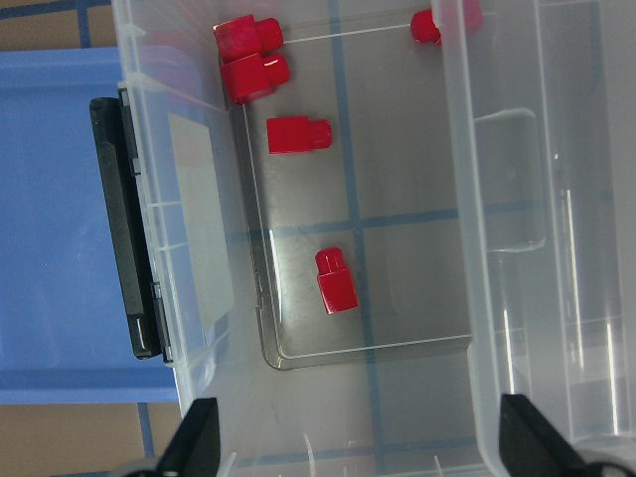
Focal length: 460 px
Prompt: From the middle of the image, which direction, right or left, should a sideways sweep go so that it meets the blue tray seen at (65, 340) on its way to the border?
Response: left

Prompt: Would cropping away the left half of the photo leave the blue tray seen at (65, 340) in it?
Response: no

